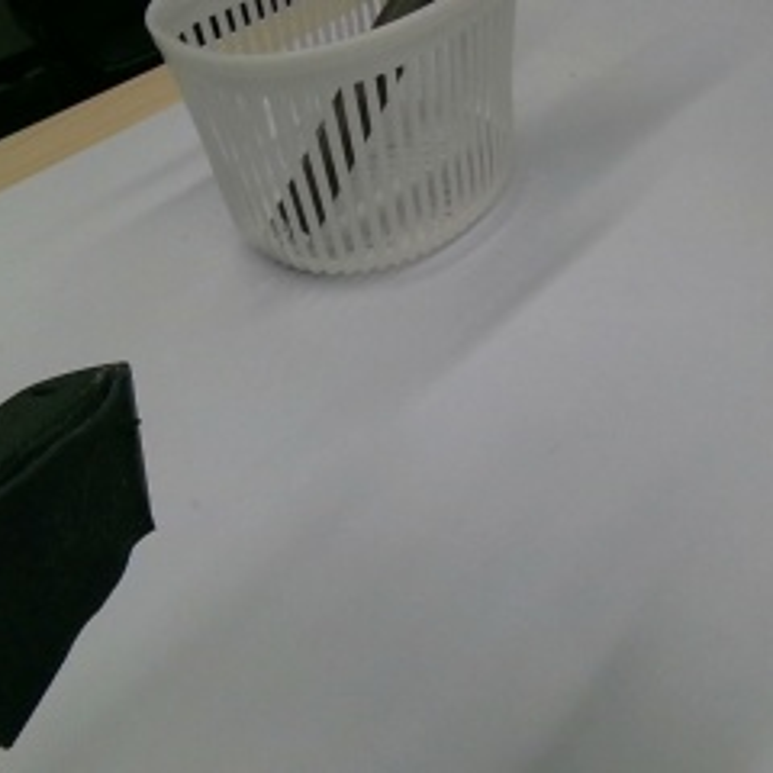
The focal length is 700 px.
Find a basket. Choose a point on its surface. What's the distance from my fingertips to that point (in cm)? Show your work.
Where the fingertips would meet: pixel (500, 399), depth ~ 11.2 cm
Basket: pixel (349, 107), depth ~ 21.4 cm
Forward = object depth - fingertip depth = 21.4 - 11.2 = 10.2 cm
Right of the fingertips ~ -3.7 cm
Down from the fingertips ~ -8.8 cm
Distance = sqrt(forward**2 + right**2 + down**2) = sqrt(10.2**2 + (-3.7)**2 + (-8.8)**2) = 14.0 cm
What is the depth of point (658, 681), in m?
0.171
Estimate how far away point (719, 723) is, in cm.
16.3
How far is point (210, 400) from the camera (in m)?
0.241
